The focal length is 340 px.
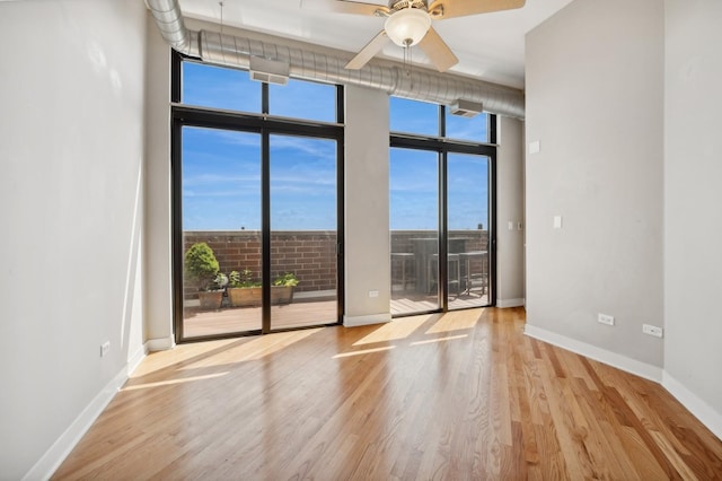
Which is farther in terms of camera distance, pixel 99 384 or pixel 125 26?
pixel 125 26

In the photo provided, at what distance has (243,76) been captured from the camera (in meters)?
3.89

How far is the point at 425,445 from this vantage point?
1914 millimetres

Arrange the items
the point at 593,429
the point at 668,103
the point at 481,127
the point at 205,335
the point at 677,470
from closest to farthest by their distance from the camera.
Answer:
the point at 677,470
the point at 593,429
the point at 668,103
the point at 205,335
the point at 481,127

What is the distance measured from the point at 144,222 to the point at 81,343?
1.61 metres

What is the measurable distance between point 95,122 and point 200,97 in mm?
1656

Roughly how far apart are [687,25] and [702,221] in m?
1.41

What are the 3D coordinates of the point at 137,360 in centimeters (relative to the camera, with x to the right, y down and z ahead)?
(-202, 109, 308)

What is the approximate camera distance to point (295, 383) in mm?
2715

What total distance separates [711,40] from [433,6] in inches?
70.0

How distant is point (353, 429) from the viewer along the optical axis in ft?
6.78

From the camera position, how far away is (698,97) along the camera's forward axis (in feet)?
7.47

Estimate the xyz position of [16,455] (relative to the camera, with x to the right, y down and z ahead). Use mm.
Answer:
(-1499, 935, 1483)

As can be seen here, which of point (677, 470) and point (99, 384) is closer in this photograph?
point (677, 470)

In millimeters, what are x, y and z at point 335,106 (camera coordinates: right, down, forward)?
(-322, -1693, 4320)

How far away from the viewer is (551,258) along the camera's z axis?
3762 millimetres

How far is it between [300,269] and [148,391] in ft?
6.58

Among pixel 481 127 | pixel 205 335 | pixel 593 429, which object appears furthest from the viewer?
pixel 481 127

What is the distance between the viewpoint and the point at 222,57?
332 cm

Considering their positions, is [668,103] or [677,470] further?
[668,103]

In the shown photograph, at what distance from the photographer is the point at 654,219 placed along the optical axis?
2.81 meters

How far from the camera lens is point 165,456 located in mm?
1833

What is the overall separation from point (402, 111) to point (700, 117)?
3.17m
